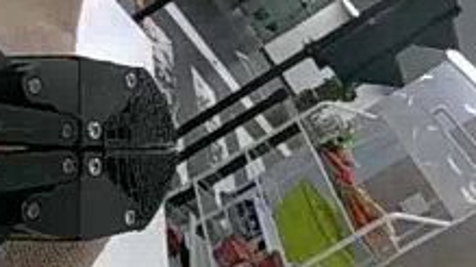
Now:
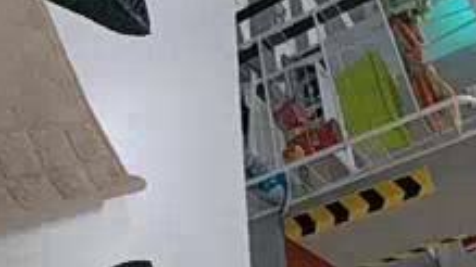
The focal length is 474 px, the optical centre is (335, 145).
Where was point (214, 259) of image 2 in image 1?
out of view
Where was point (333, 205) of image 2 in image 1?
out of view
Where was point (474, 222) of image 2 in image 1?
out of view
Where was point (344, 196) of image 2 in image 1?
out of view
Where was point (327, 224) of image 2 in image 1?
out of view
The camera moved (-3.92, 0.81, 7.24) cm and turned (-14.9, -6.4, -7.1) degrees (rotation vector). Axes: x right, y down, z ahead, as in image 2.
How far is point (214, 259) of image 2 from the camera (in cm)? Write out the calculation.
In image 1: out of view, so can't triangulate
Estimated depth ~ 42.8 cm
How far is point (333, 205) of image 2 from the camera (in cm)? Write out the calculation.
In image 1: out of view, so can't triangulate
Estimated depth ~ 238.4 cm
